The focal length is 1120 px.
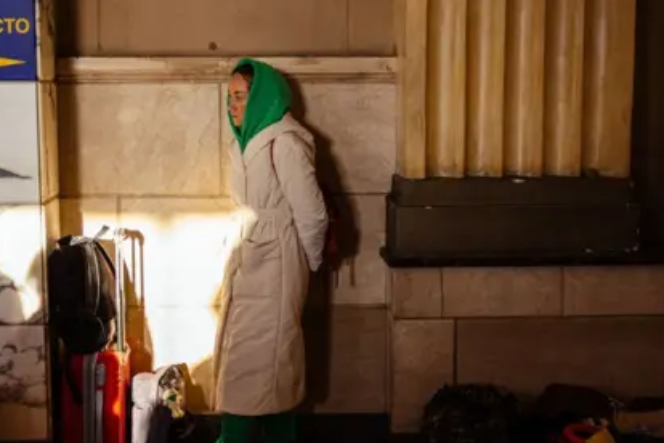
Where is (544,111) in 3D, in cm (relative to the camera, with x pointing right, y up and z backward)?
(92, 48, -492)

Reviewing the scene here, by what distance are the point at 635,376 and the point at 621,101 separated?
1186mm

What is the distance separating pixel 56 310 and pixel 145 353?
2.00 ft

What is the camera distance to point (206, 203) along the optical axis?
517 cm

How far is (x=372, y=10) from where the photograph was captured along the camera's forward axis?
17.0 ft

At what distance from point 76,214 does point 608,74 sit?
2454 millimetres

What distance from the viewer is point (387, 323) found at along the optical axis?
5229 mm

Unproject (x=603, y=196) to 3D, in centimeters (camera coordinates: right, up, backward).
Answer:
(117, 11, -488)

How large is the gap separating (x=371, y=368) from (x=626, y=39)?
1864 millimetres

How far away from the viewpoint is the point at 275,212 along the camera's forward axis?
189 inches

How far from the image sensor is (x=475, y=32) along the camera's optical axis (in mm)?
4864

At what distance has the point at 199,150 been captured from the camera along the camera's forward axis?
5.15 metres

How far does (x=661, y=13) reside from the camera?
529 cm

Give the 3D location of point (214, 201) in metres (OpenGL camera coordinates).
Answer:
(-0.54, 0.09, -5.17)

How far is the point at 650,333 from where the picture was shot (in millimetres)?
4890

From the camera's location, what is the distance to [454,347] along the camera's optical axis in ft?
15.9

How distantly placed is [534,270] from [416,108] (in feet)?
2.82

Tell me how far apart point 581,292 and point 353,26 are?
1.58 metres
